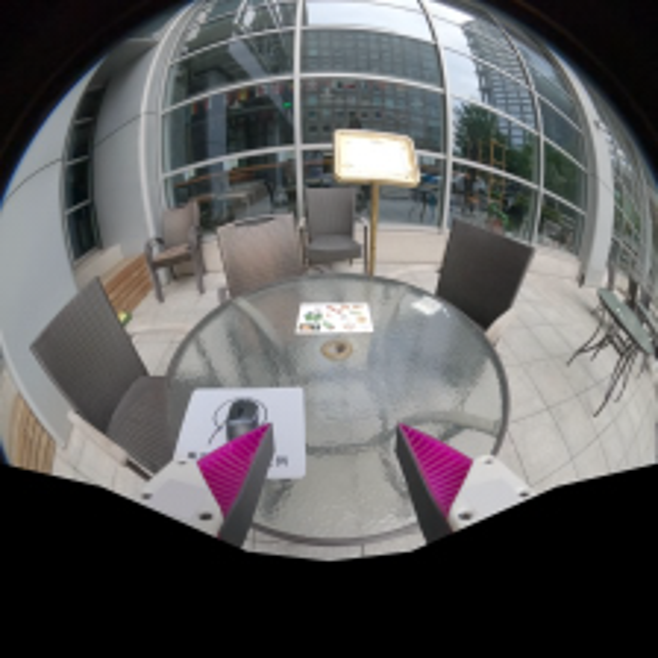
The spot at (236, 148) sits 8 ft from the camera.
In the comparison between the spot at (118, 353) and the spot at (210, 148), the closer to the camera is the spot at (118, 353).
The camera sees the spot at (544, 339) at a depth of 6 ft.
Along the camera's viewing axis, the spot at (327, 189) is 8 ft out.
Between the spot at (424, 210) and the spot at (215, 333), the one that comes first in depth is the spot at (215, 333).
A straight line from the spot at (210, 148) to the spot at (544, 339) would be 15 ft long.
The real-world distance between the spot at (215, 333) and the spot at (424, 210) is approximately 11 ft.
